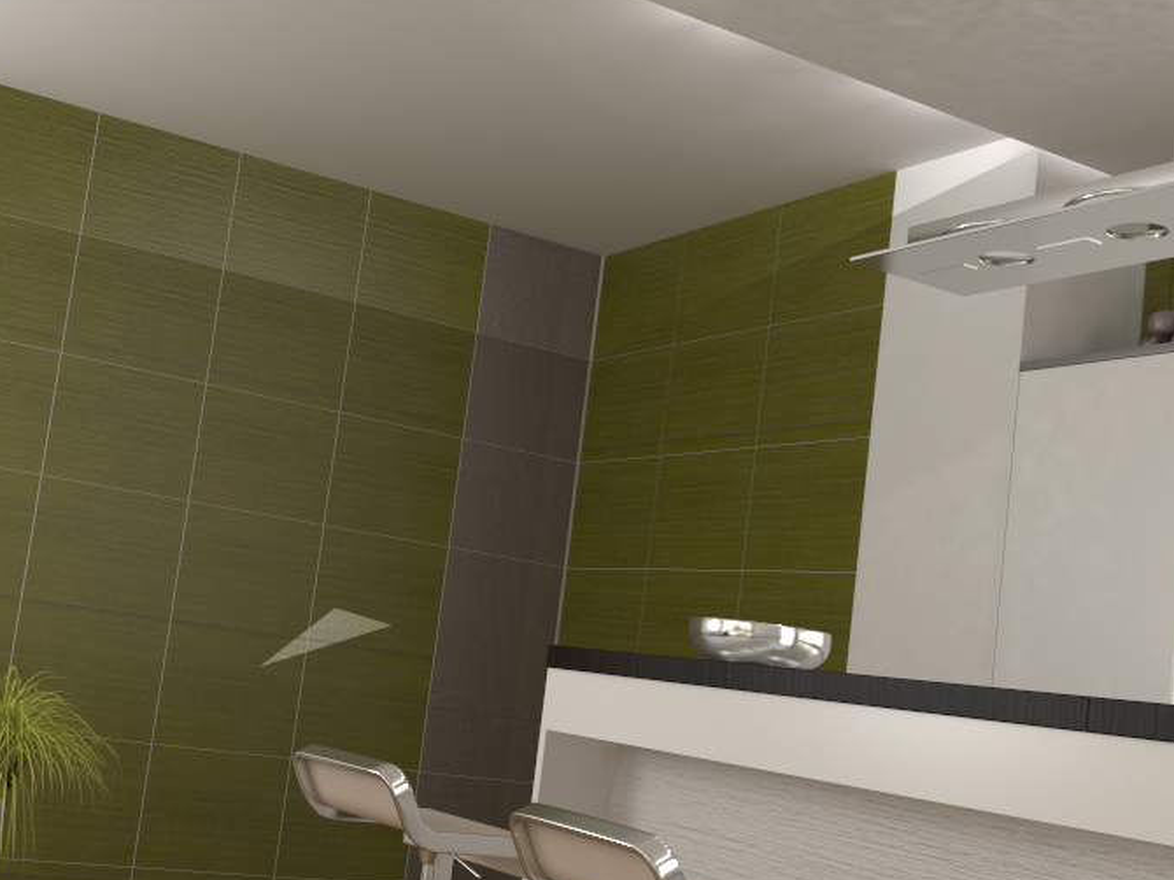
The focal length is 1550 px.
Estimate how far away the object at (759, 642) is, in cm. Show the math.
Edges: (689, 635), (830, 650)
Actual size ≈ 31.9 cm
Size in the image = sqrt((830 - 689)^2 + (650 - 635)^2) = 142 px
Distance = focal length * actual size / size in the image = 1550 * 31.9 / 142 = 348.2 cm
